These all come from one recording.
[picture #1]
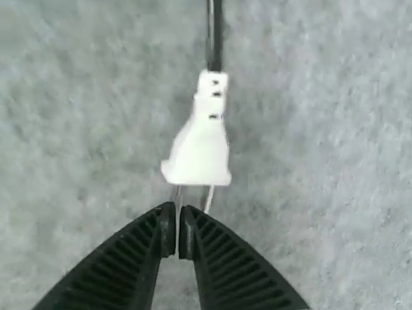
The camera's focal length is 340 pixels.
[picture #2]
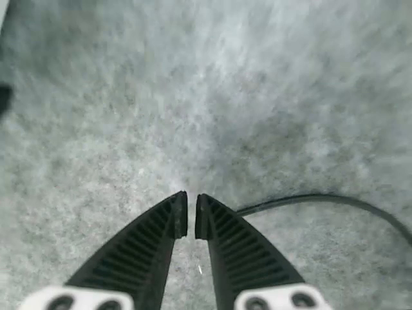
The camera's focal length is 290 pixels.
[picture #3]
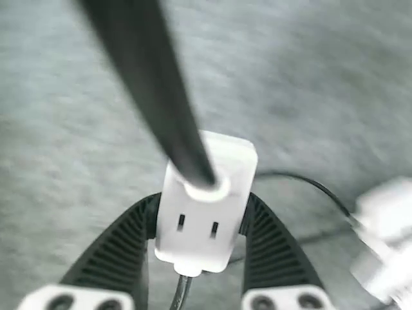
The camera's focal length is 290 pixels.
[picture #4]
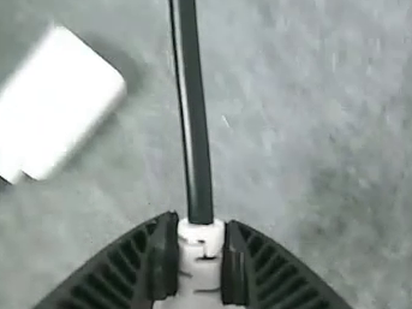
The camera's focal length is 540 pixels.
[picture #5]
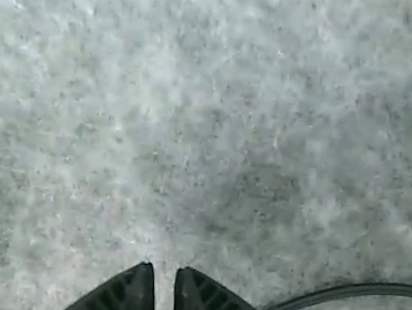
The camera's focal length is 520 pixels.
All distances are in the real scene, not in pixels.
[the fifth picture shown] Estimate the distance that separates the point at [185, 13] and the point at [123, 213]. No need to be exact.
about 6 centimeters
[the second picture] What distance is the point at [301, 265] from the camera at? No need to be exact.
about 15 centimeters
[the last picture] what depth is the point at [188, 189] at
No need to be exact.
about 14 centimeters
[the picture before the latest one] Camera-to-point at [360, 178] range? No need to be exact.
about 23 centimeters
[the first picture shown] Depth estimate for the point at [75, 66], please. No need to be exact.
about 11 centimeters
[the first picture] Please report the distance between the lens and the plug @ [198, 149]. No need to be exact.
about 12 centimeters
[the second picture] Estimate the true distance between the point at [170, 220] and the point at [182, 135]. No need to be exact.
about 4 centimeters
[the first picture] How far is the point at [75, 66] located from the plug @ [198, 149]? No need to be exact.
about 5 centimeters
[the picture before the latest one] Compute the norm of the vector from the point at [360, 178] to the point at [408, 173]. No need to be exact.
about 2 centimeters
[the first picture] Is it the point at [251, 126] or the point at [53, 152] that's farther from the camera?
the point at [251, 126]
